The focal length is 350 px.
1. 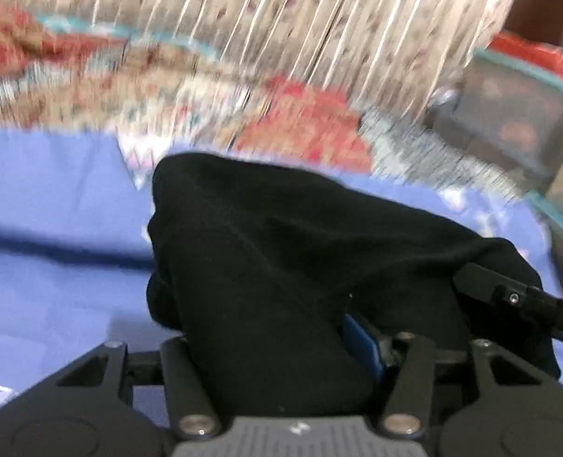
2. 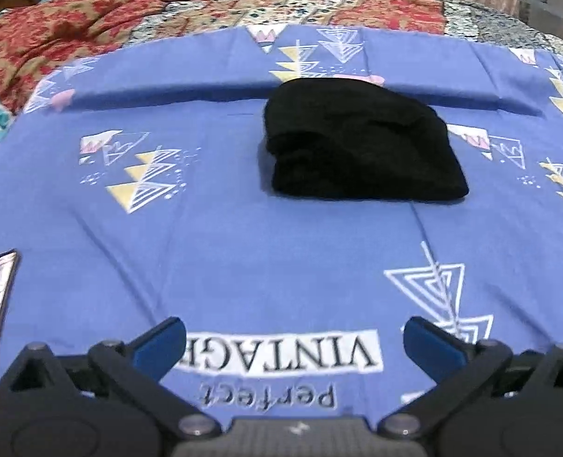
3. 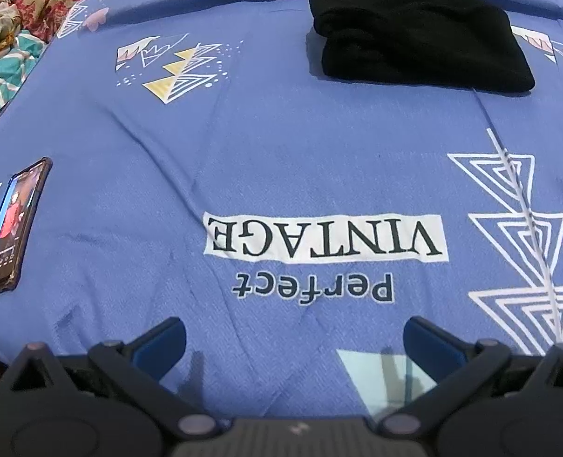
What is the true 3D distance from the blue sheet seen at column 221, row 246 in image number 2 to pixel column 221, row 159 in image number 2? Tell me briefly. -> 15.1 centimeters
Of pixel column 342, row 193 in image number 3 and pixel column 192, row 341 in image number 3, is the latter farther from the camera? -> no
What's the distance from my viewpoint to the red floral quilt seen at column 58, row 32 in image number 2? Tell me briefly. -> Looks like 63.5 centimeters.
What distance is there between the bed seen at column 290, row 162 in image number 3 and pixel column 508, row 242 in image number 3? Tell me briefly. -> Somewhere around 16.9 centimeters.
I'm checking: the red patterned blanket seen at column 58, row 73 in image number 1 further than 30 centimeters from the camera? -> yes
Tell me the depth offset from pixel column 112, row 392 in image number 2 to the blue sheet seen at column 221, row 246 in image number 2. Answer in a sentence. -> The blue sheet seen at column 221, row 246 in image number 2 sits 25.2 centimeters further back.
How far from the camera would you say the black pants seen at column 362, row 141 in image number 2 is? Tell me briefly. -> Maybe 37.4 centimeters.
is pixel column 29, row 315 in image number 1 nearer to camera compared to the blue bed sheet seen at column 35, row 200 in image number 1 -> yes
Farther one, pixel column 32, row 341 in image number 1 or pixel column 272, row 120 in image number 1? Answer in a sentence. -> It's pixel column 272, row 120 in image number 1.
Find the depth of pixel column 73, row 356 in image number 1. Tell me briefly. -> Roughly 25.1 centimeters.
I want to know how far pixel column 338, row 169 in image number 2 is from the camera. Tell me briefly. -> Around 35.7 centimeters.
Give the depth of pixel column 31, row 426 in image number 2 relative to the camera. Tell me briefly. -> 4.8 centimeters.
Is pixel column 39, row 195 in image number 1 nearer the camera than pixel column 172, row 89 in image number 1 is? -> yes
